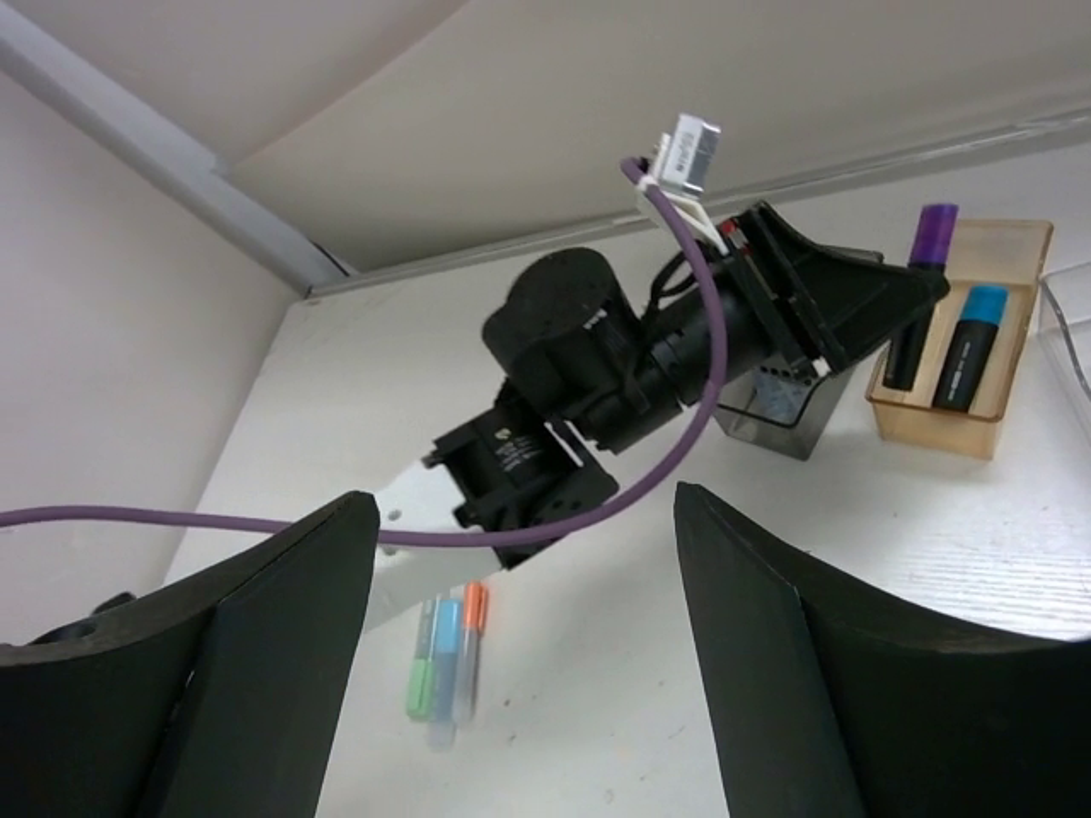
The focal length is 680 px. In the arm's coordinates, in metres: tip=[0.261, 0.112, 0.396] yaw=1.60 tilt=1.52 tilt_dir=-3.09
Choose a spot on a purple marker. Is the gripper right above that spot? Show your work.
Purple marker: pixel (931, 239)
Going straight down, the gripper lands at: (823, 764)
Gap right in the picture ≈ 0.138 m
Gap up in the picture ≈ 0.212 m
Picture right, in the arm's axes = (cos(yaw), sin(yaw)) = (cos(1.60), sin(1.60)) = (-0.029, 1.000)
Picture up, in the arm's axes = (-sin(yaw), cos(yaw)) = (-1.000, -0.029)
Move = gap right × picture right + gap up × picture up = 0.138 × (-0.029, 1.000) + 0.212 × (-1.000, -0.029) = (-0.216, 0.132) m
Target = tip + move = (0.261, 0.112) + (-0.216, 0.132) = (0.045, 0.244) m
Distance to move = √((-0.216)² + 0.132²) = 0.253 m
Lined up (within 0.02 m)? 0.253 ≥ 0.02, so no
